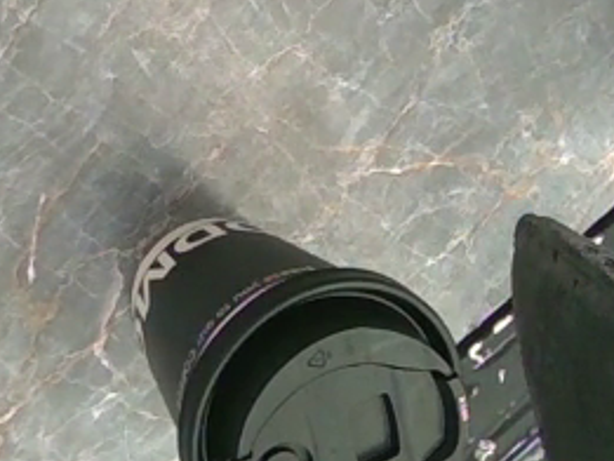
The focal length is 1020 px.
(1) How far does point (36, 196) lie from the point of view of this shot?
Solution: 36.0 centimetres.
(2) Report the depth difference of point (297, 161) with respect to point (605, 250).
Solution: -8.0 centimetres.
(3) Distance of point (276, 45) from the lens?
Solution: 38.2 centimetres.
